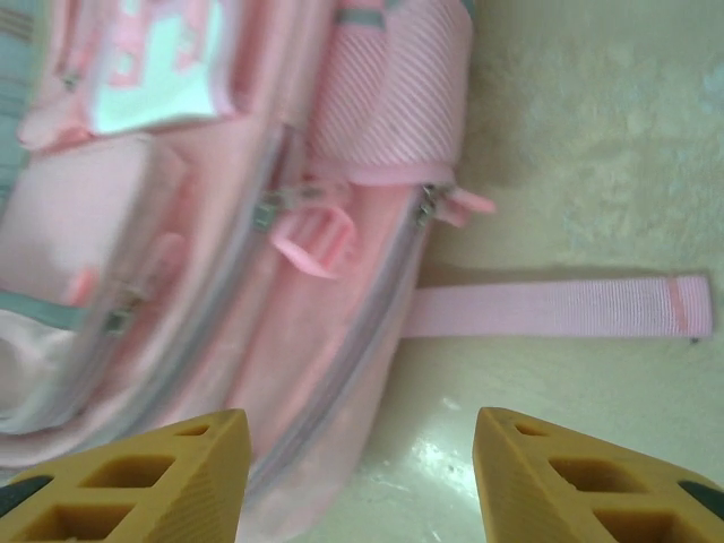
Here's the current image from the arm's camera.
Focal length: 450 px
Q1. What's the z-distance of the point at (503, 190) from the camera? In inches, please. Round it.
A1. Looks like 9 inches.

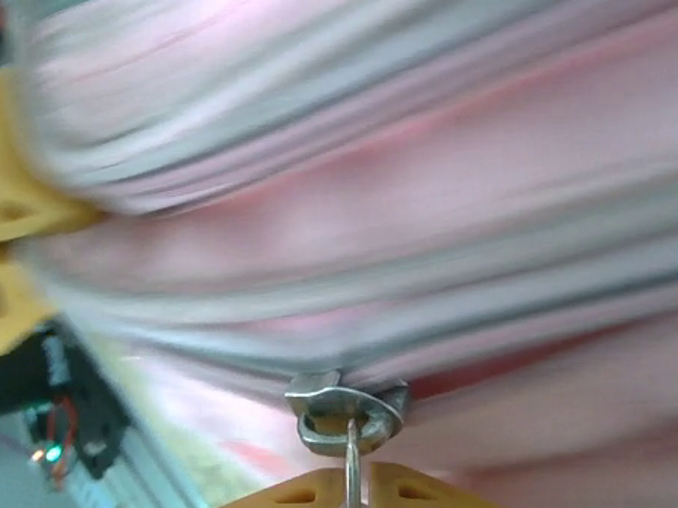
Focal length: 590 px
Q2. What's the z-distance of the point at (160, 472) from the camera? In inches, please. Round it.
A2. Looks like 15 inches.

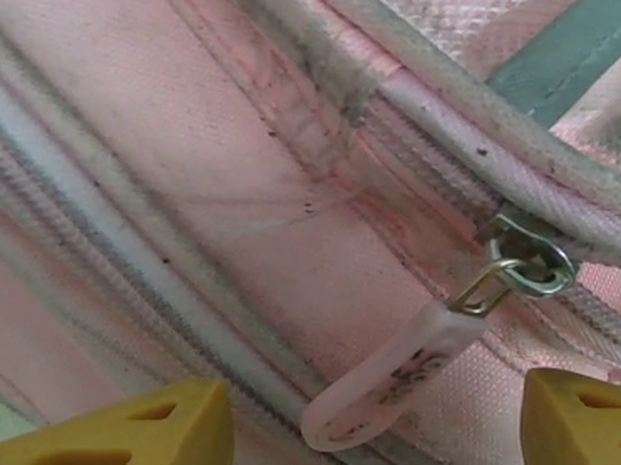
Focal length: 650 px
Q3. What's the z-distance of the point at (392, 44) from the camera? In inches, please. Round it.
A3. Looks like 3 inches.

